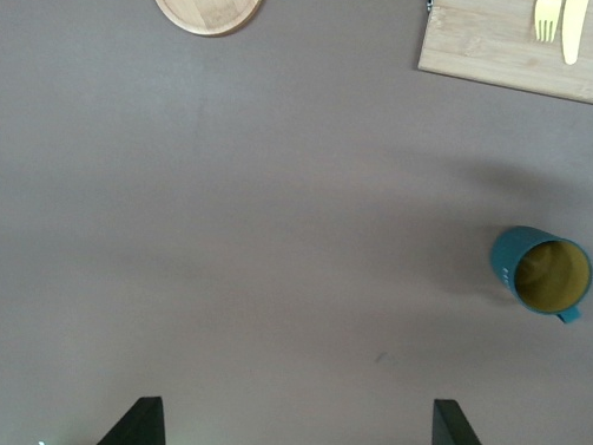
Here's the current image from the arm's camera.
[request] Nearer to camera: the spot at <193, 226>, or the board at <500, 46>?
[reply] The board at <500, 46>.
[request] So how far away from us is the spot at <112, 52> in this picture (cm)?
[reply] 58.6 centimeters.
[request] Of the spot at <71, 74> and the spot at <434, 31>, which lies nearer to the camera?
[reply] The spot at <434, 31>.
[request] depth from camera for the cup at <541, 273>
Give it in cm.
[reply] 52.5 centimeters.
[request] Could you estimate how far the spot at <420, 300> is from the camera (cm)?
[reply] 57.1 centimeters.
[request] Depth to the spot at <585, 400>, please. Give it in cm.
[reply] 55.6 centimeters.
